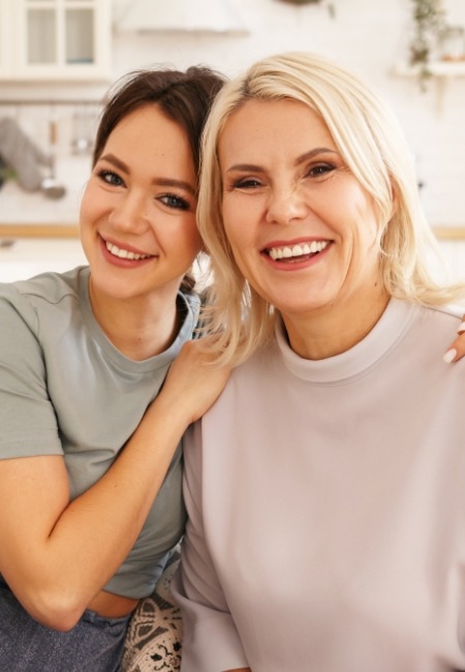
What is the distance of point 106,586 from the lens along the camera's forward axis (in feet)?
4.88

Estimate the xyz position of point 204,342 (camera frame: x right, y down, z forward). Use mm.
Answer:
(-51, 12, 1549)

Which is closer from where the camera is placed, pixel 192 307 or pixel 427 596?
pixel 427 596

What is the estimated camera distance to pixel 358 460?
1.29 metres

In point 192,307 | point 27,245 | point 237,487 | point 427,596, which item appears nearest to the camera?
point 427,596

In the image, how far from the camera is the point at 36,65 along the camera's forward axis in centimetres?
433

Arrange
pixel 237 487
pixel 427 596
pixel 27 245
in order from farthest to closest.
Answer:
1. pixel 27 245
2. pixel 237 487
3. pixel 427 596

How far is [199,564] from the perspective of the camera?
4.88 ft

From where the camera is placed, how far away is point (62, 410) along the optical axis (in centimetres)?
139

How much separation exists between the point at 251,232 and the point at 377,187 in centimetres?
20

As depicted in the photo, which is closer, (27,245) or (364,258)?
(364,258)

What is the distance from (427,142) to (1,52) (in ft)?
7.45

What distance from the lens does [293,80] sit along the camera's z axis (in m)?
1.28

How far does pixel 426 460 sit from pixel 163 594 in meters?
0.60

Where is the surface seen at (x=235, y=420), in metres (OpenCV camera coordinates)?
(0.00, 0.14, 1.47)

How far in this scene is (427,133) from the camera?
4.62 m

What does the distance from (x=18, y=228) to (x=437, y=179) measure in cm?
224

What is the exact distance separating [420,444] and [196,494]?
1.43ft

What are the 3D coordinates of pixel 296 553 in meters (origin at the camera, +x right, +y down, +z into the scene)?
(0.10, 0.33, 1.30)

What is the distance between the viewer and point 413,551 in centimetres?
121

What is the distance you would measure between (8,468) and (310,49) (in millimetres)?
3851

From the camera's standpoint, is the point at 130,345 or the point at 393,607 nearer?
the point at 393,607

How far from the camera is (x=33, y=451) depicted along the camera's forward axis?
130cm
